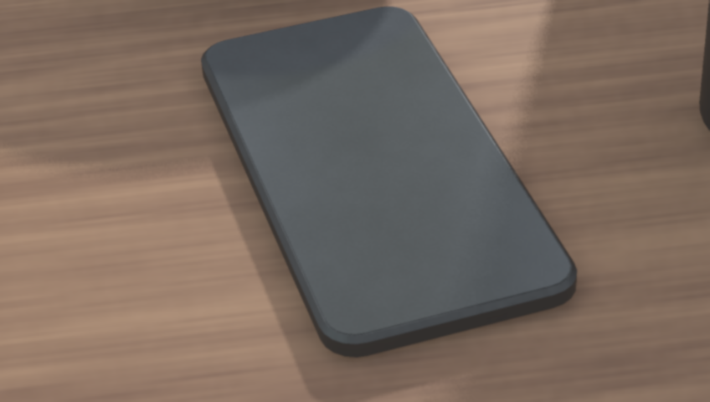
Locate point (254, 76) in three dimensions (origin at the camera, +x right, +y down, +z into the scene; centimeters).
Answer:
(-3.2, -4.0, 56.2)

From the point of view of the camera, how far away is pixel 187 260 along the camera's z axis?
0.51 metres

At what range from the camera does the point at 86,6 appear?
61.5 centimetres

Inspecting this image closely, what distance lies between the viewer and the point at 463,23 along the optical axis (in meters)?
0.59

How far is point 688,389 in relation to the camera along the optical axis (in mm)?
457

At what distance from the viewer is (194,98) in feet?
1.87

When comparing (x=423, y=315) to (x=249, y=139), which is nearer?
(x=423, y=315)

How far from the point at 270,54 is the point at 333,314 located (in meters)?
0.13

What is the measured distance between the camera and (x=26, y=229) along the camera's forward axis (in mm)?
521

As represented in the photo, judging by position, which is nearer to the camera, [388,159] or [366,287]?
[366,287]

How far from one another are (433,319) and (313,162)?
0.08m

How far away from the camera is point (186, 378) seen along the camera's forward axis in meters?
0.47

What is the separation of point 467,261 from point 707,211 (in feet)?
0.25

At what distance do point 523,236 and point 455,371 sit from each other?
0.164 ft

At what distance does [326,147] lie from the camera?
20.91 inches

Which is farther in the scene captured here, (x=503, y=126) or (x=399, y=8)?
(x=399, y=8)

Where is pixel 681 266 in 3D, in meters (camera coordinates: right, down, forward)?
(0.092, 0.019, 0.494)
